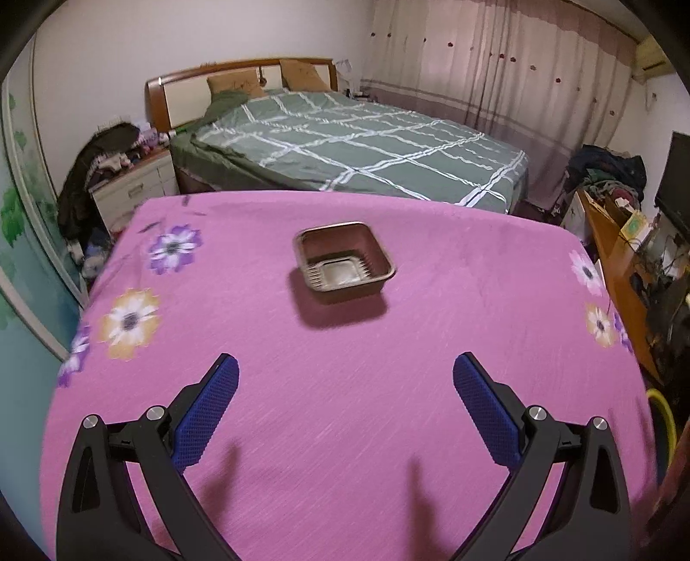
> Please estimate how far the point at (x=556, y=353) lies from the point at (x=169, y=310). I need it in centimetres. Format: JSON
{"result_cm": 33.1}
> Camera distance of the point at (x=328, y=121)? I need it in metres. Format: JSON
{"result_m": 1.376}
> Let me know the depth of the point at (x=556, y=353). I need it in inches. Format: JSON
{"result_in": 6.8}
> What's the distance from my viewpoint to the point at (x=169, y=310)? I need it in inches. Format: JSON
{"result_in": 7.1}
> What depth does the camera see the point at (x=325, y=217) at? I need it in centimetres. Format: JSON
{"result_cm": 25.6}
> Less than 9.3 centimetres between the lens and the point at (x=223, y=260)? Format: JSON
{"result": false}
